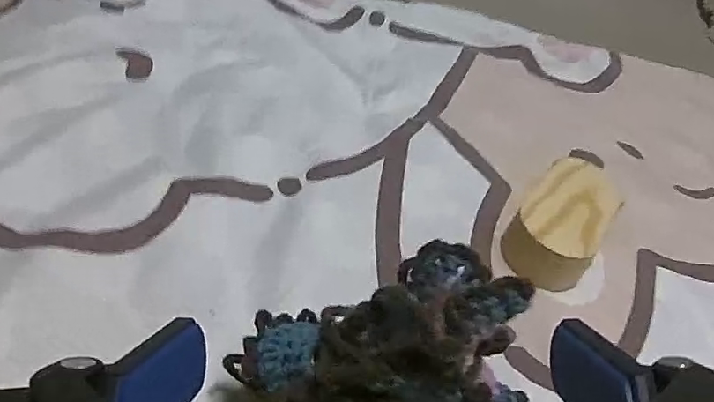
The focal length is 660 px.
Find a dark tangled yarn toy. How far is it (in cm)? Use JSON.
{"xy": [373, 390], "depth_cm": 17.1}
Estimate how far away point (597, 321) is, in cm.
28.6
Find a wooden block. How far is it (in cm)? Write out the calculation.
Location: (554, 234)
Edge pixels: (520, 202), (600, 243)
Size in pixels = sqrt((600 - 520)^2 + (243 - 202)^2) = 90 px
Actual size: about 4.4 cm
Distance = focal length * actual size / size in pixels = 660 * 4.4 / 90 = 32.3 cm
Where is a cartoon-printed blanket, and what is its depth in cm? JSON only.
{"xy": [99, 143], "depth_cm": 30.1}
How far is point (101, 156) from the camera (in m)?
0.294
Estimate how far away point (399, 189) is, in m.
0.331
